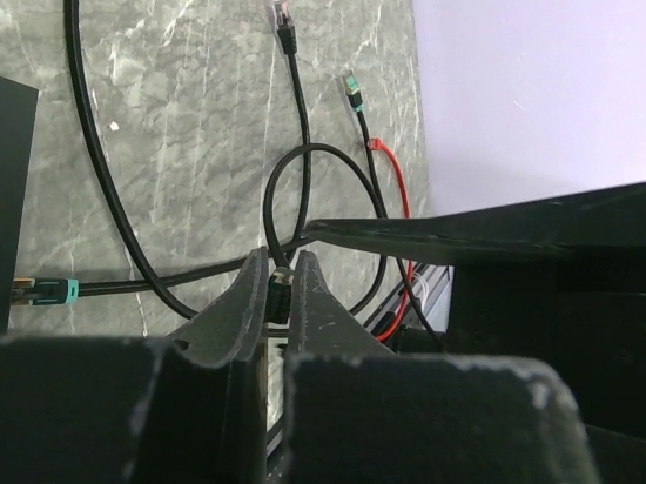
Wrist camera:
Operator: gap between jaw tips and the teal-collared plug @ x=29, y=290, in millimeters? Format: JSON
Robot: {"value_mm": 124}
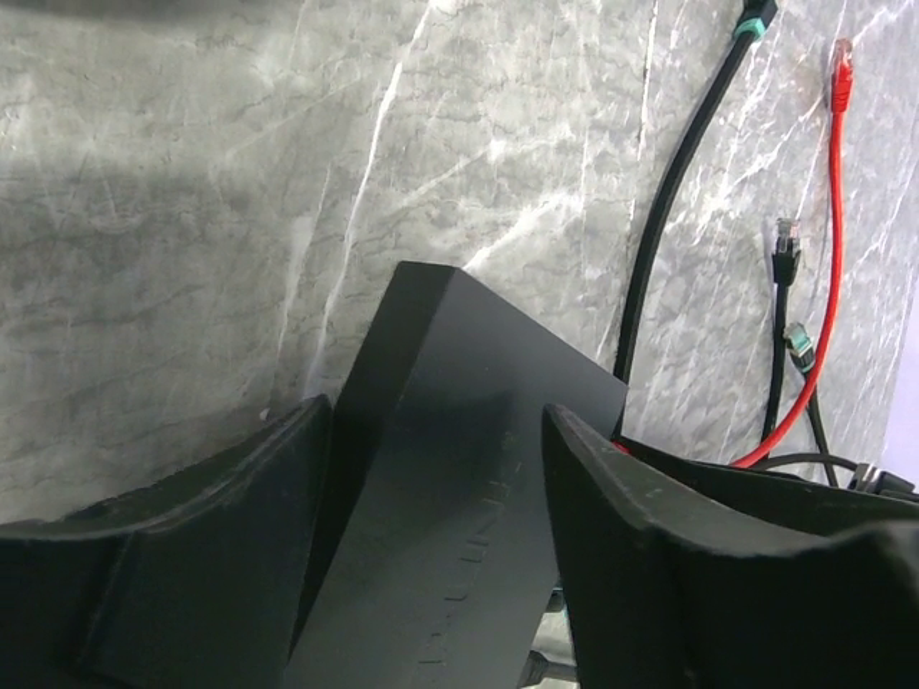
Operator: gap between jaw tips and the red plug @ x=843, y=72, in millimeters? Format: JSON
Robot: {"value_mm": 368}
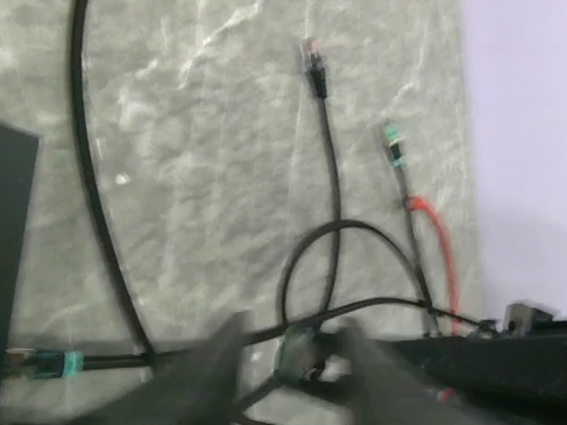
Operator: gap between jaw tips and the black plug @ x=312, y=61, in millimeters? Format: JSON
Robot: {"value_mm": 306}
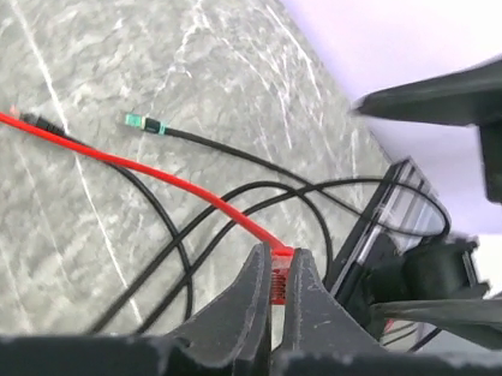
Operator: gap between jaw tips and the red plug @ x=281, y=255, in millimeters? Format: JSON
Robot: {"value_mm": 15}
